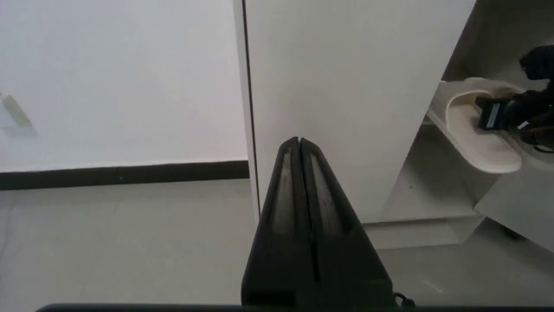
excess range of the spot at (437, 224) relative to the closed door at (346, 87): 35.6 cm
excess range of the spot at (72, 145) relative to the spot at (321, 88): 34.1 cm
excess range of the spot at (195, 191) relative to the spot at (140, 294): 14.8 cm
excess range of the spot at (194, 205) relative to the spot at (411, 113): 35.3 cm
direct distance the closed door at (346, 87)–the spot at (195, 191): 53.3 cm
